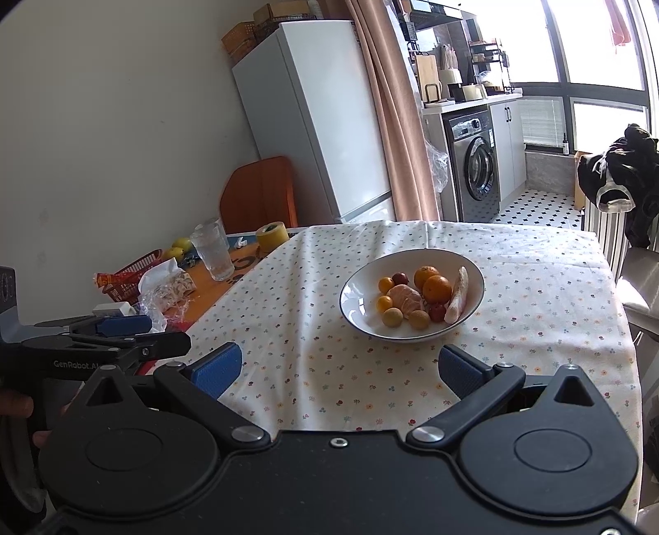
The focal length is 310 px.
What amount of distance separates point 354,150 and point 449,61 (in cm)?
174.9

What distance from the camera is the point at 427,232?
0.63 meters

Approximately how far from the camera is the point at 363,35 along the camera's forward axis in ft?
3.50

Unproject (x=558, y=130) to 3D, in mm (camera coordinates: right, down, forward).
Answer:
(1962, -1258, 2001)

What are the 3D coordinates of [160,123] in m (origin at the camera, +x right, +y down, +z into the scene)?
(-0.844, -0.702, 1.150)

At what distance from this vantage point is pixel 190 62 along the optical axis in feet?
3.73

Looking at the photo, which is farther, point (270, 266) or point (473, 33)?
point (473, 33)

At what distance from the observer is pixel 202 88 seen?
122.5 cm

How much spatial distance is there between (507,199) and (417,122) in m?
1.34

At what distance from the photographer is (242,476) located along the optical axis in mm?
44

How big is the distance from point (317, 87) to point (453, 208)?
3.590ft

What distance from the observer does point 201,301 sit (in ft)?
2.08

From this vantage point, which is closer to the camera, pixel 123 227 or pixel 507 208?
pixel 123 227

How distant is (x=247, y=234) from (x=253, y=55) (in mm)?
864

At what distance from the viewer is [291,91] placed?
1.06 m

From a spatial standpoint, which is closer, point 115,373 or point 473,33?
point 115,373

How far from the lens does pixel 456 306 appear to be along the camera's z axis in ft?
1.15

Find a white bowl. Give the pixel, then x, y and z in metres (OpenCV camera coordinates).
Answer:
(358, 296), at (0.031, 0.039, 0.468)

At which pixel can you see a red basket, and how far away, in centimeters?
[128, 276], 74.1 centimeters
